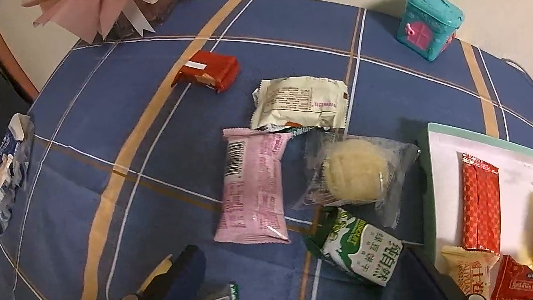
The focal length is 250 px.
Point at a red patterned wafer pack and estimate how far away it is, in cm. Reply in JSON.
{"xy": [482, 208], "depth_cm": 21.4}
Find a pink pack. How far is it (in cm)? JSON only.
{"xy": [253, 203], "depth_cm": 18.9}
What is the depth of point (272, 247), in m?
0.21
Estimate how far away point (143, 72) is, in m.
0.29
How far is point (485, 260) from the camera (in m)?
0.17
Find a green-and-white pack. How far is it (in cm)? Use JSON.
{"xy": [343, 240], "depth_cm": 18.8}
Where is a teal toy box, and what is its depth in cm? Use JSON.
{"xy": [429, 24], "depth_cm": 26.3}
